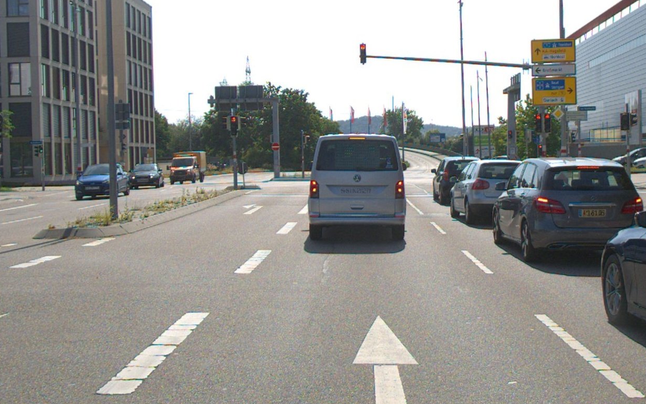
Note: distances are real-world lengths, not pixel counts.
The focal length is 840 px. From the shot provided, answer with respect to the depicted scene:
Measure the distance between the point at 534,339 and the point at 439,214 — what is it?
1617cm

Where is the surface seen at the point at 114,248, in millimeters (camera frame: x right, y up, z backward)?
(-3614, -758, -14988)

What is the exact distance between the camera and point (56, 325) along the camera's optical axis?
26.0 ft

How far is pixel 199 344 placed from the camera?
7142 millimetres

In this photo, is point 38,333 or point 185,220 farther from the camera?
point 185,220

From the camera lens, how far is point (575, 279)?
10755 mm

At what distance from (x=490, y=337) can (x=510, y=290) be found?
278cm

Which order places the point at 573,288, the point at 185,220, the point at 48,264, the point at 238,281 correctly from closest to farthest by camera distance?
the point at 573,288
the point at 238,281
the point at 48,264
the point at 185,220

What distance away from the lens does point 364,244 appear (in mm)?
15505

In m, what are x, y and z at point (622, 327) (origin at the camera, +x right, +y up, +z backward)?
(2.78, -1.11, -7.74)

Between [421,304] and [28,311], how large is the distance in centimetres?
404

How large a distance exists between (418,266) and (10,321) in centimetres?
589

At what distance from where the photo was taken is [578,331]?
7.53 metres

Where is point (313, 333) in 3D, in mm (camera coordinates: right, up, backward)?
(-82, -1100, -7507)

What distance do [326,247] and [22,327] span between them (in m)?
7.68

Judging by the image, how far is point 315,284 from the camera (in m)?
10.5

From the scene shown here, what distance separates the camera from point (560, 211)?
12.4 m

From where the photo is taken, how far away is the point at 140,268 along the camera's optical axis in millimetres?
12260

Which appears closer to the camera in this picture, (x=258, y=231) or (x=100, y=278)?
(x=100, y=278)

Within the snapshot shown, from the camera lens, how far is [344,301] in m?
9.18

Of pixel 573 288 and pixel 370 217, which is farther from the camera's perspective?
pixel 370 217

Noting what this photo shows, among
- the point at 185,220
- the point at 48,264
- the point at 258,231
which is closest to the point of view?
the point at 48,264

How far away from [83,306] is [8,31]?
7682cm
